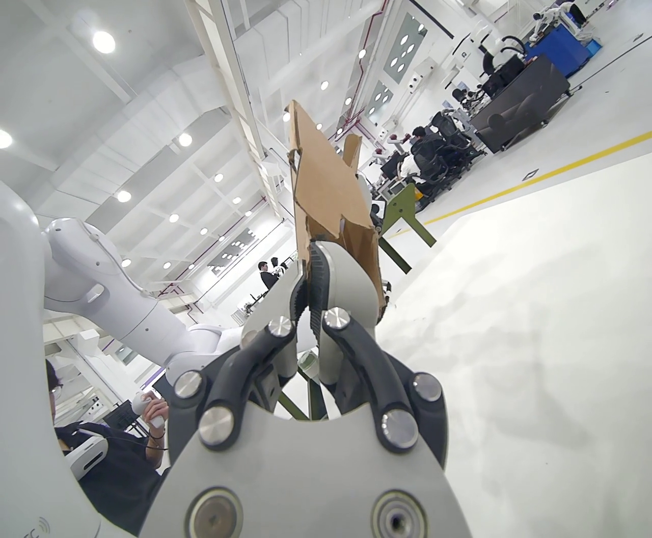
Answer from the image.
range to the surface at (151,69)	298.3 cm.
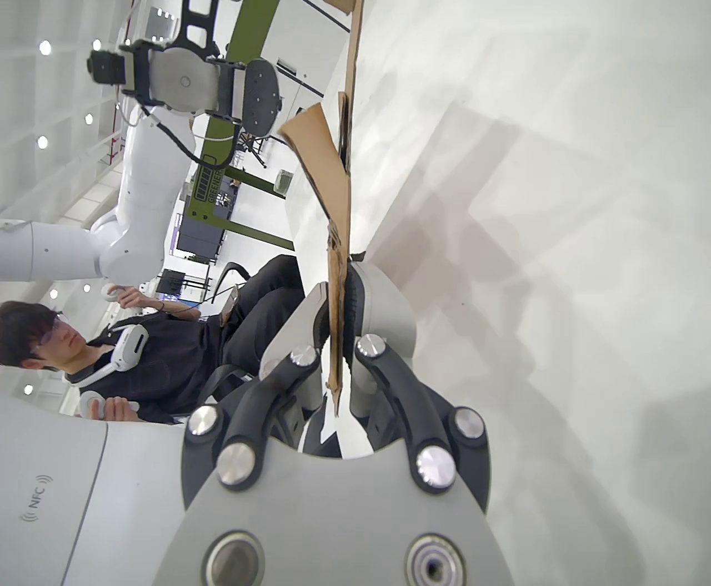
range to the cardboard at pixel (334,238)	10.3 cm.
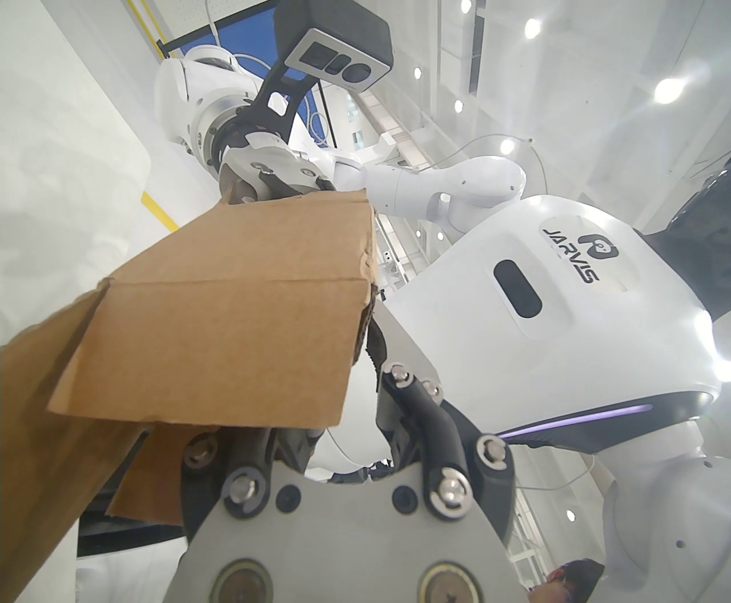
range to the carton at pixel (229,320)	7.2 cm.
